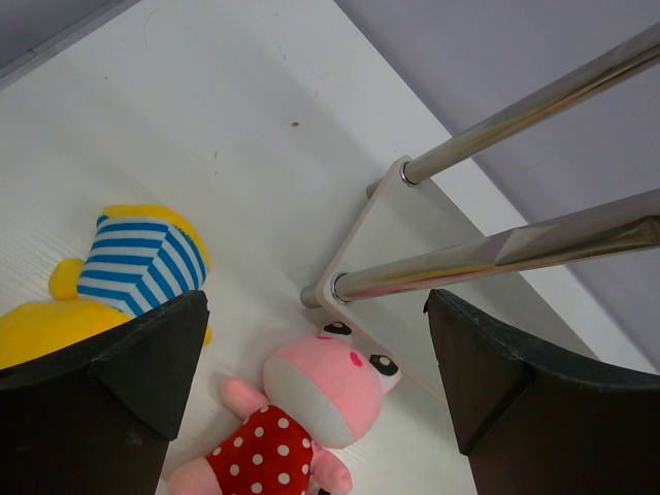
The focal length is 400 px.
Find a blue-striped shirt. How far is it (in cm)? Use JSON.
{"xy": [139, 259], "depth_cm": 26.9}
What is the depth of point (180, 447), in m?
0.33
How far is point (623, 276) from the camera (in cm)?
66.1
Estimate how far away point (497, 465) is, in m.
0.09
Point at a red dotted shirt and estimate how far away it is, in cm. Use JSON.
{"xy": [265, 454], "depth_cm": 30.4}
